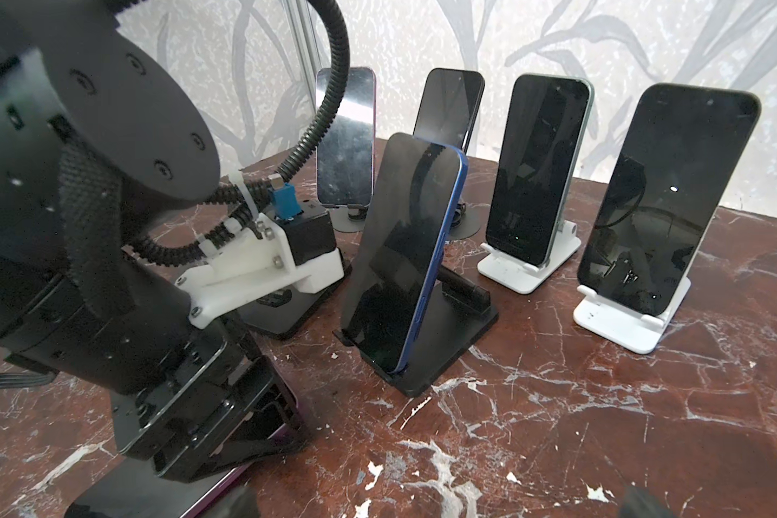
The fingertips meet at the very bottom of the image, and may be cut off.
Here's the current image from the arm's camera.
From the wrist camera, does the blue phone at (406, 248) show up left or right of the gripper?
left

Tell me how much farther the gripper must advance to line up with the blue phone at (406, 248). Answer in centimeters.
17.1 cm

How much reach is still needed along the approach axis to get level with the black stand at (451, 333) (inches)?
8.3 in

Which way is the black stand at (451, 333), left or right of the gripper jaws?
right

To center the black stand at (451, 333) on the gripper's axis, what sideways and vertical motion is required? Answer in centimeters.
1.1 cm right and 8.3 cm down

